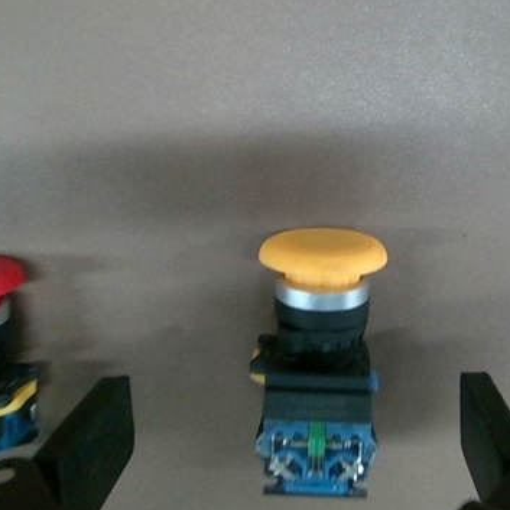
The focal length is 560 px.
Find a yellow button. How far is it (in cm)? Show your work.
Location: (318, 257)
Edges: (259, 258), (386, 258)
Size in the image = 386 − 259 = 127 px
Actual size ≈ 4.0 cm
Distance from the camera = focal length × actual size / size in the image = 560 × 4.0 / 127 = 17.6 cm
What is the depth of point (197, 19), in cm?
18.5
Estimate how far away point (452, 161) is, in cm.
19.2
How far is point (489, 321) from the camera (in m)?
0.20
